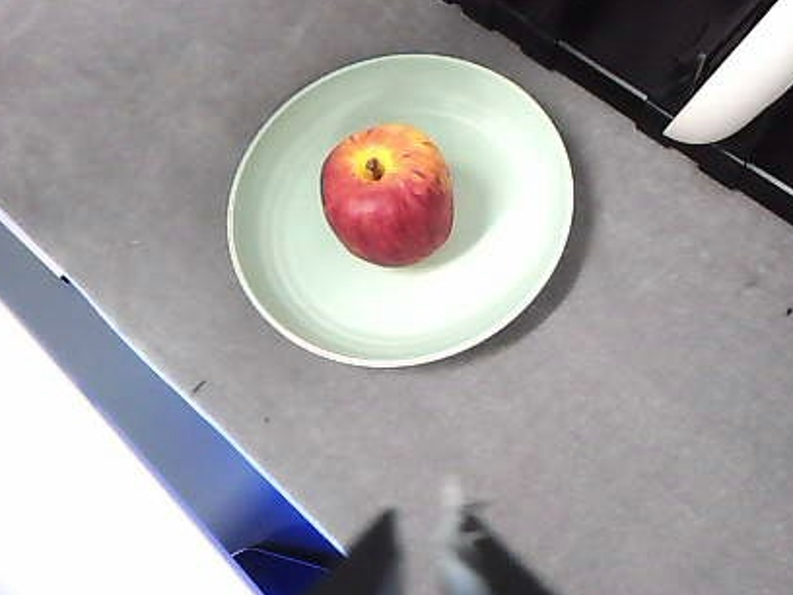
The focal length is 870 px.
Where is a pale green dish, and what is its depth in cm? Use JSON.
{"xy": [356, 312], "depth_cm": 49.9}
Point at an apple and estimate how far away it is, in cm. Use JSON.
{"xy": [385, 181], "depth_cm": 45.3}
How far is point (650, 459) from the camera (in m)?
0.457
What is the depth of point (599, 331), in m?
0.484
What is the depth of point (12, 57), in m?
0.603
